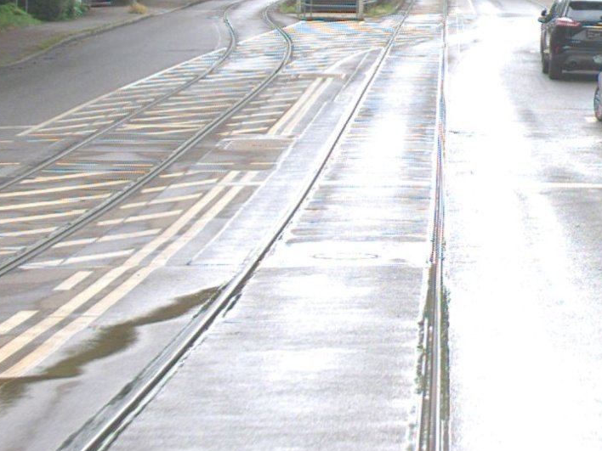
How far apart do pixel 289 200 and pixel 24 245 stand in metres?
5.80

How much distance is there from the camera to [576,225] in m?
26.7

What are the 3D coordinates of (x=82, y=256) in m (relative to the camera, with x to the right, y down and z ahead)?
(-1.78, 0.25, 23.85)

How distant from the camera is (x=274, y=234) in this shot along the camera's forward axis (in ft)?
83.9

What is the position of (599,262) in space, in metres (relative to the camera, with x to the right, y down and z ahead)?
(2.38, 0.29, 23.14)

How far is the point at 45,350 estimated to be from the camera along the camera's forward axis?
55.0ft

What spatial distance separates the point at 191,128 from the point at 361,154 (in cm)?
574

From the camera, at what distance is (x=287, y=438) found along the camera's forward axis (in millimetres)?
12682

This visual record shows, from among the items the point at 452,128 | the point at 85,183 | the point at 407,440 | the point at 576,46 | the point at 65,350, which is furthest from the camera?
the point at 576,46

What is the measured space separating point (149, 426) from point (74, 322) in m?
5.43

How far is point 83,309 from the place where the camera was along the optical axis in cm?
1907

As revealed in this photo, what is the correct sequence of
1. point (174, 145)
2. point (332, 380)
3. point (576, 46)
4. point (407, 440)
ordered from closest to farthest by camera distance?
1. point (407, 440)
2. point (332, 380)
3. point (174, 145)
4. point (576, 46)

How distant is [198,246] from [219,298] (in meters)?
4.47

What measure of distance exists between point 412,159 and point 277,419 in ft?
73.7

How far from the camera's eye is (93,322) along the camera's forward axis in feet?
60.4

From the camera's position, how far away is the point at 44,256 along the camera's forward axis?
947 inches

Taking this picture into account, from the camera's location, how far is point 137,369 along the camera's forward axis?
1581 cm

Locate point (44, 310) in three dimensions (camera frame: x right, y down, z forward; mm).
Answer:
(-1668, 547, 19098)

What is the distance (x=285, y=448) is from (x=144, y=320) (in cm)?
662

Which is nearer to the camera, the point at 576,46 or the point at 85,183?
the point at 85,183

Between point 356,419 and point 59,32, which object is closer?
point 356,419

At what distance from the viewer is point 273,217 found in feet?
90.6

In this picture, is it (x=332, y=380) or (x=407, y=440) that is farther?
(x=332, y=380)
